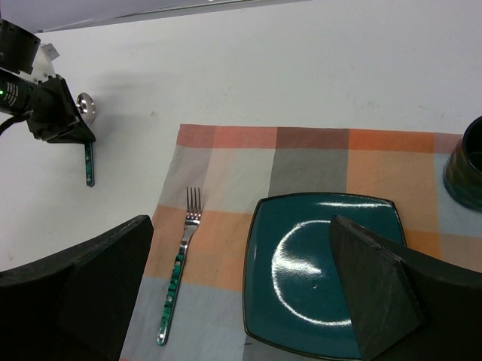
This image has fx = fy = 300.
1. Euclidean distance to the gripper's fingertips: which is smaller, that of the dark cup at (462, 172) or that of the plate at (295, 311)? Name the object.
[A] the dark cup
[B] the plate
B
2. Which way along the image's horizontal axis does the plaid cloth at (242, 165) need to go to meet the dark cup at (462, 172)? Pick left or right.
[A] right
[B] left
A
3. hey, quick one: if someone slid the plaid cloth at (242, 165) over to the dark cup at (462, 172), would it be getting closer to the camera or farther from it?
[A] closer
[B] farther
A
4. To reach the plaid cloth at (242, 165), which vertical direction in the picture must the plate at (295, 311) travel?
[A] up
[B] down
A
